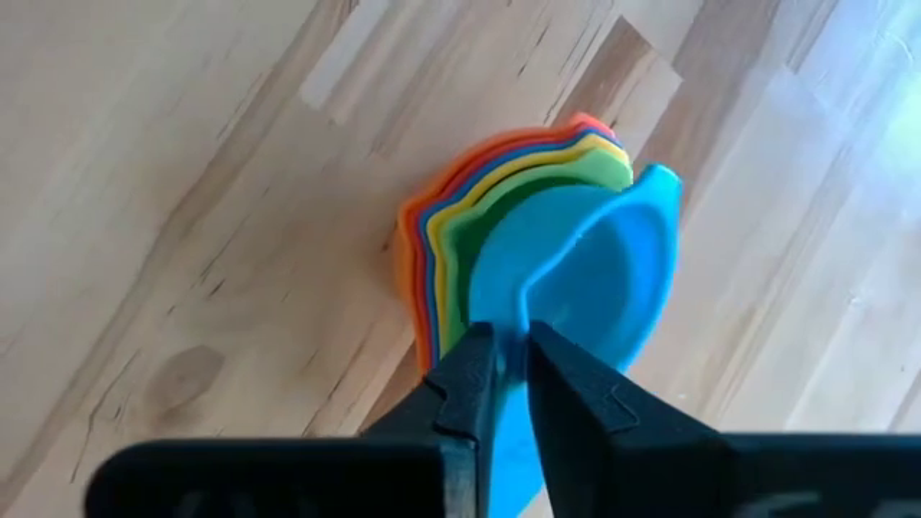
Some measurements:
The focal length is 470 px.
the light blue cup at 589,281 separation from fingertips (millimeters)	40
